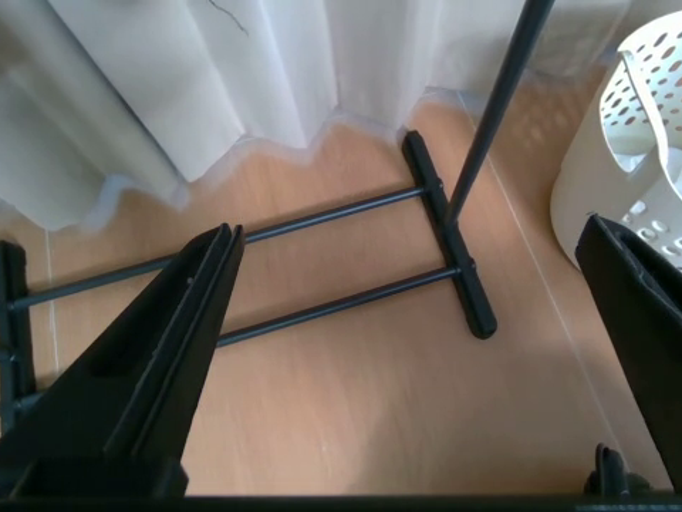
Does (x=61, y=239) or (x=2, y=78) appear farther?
(x=61, y=239)

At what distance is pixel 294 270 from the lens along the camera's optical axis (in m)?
0.835

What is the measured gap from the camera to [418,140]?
2.913ft

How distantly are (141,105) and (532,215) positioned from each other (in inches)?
26.38

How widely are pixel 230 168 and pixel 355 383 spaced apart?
1.542 feet

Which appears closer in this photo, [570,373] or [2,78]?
[2,78]

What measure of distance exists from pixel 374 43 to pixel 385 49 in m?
0.019

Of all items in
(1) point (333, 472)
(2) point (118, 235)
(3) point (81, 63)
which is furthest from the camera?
(2) point (118, 235)

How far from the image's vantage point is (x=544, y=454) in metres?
0.693

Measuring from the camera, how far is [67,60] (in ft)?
1.837

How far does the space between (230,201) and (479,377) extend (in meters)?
0.547

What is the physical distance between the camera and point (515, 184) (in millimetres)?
874

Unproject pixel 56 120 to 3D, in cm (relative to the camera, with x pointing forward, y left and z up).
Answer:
(70.7, 41.1, 19.7)

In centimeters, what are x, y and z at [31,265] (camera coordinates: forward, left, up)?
(87.2, 54.8, -1.7)

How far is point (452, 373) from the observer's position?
0.751m

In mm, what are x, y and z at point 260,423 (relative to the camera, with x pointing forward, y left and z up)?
(749, 125, -265)

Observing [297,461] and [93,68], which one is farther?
[297,461]

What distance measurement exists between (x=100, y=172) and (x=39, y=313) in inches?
10.55

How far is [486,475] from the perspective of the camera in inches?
27.14

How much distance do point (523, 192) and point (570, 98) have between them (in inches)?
10.38

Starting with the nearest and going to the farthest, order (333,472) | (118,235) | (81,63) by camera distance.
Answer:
(81,63) < (333,472) < (118,235)

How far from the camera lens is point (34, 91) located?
64.1 cm

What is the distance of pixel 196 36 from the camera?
25.02 inches
